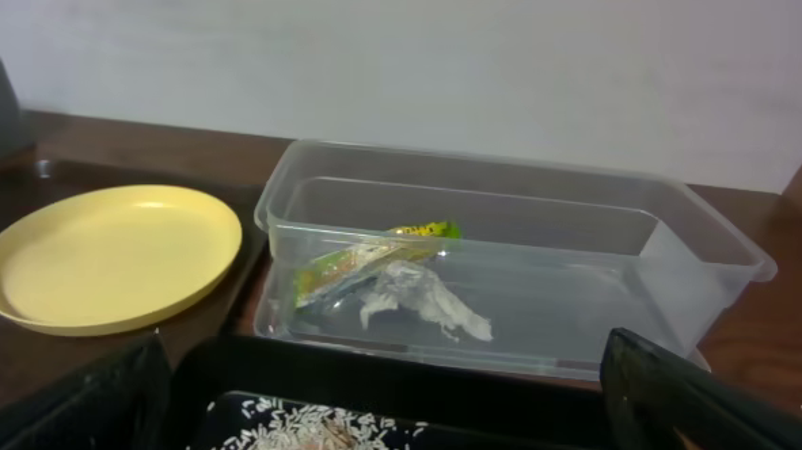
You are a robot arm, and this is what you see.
**Question:** I want to know how far the plate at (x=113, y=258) is from the camera.
a. 138cm b. 70cm c. 36cm d. 18cm
**Answer:** c

**Question:** How far left or right should I steer the arm to line up with the plate?
a. left: 22cm b. right: 22cm
**Answer:** a

